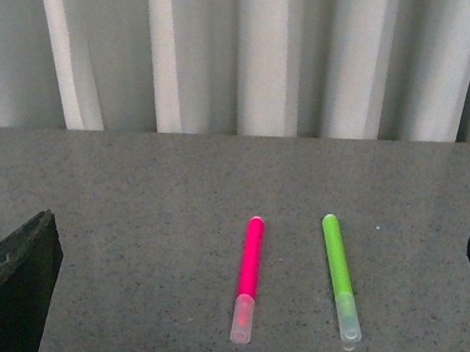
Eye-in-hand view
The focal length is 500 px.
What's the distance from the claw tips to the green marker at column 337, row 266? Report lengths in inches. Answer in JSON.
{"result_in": 14}
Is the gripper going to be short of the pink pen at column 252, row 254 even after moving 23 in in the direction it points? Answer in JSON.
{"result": false}
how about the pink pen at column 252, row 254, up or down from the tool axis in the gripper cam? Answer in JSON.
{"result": "down"}
